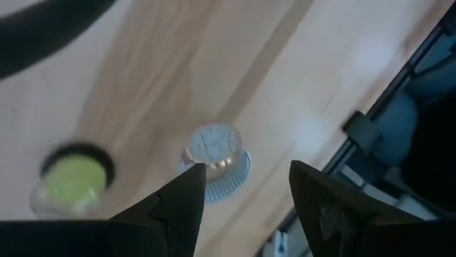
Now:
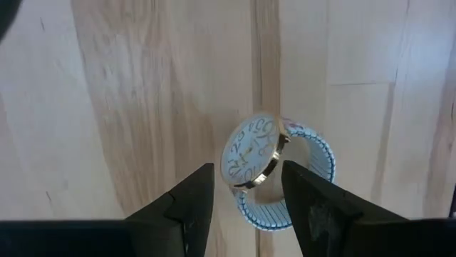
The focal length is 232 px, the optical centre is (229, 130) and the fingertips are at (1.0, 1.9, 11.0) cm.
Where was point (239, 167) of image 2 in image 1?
[200, 150]
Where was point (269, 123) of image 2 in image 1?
[233, 136]
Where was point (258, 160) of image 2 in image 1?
[217, 154]
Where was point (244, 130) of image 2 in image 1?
[213, 129]
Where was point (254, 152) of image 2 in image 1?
[216, 147]
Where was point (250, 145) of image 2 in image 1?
[214, 141]
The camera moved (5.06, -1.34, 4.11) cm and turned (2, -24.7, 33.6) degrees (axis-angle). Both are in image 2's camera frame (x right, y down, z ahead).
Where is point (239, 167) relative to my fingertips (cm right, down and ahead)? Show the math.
In image 1: (200, 150)
Lens distortion: small
Corrected for the turn = (200, 150) rotated by (-2, 24.7, -33.6) degrees = (316, 142)
Parallax in x = 316 - 239 = 77 px
Pixels from centre = 316 - 229 = 87 px
Depth = (focal length · move right - pixels from centre · move ahead) / parallax = (232 · 5.06 - 87 · 4.11) / 77 = (1173.92 - 357.57) / 77 = 816.35 / 77 = 10.6 cm
Right of the camera = (x - centre x) · depth / focal length = (239 - 229) · 10.6 / 232 = 0.5 cm
Down from the camera = (y - centre y) · depth / focal length = (167 - 130) · 10.6 / 232 = 1.7 cm
From the fingertips = (right, down, depth) - fingertips = (0.5, 1.7, 10.6) - (1.0, 1.9, 11.0) = (-0.5, -0.2, -0.4) cm
Is that point where the fingertips would close? yes
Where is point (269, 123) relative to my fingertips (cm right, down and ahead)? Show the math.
In image 1: (233, 136)
Lens distortion: small
Corrected for the turn = (233, 136) rotated by (-2, 24.7, -33.6) degrees = (340, 110)
Parallax in x = 340 - 269 = 71 px
Pixels from centre = 340 - 229 = 111 px
Depth = (focal length · move right - pixels from centre · move ahead) / parallax = (232 · 5.06 - 111 · 4.11) / 71 = (1173.92 - 456.21) / 71 = 717.71 / 71 = 10.1 cm
Right of the camera = (x - centre x) · depth / focal length = (269 - 229) · 10.1 / 232 = 1.7 cm
Down from the camera = (y - centre y) · depth / focal length = (123 - 130) · 10.1 / 232 = -0.3 cm
From the fingertips = (right, down, depth) - fingertips = (1.7, -0.3, 10.1) - (1.0, 1.9, 11.0) = (0.7, -2.2, -0.9) cm
Is that point where the fingertips would close? no
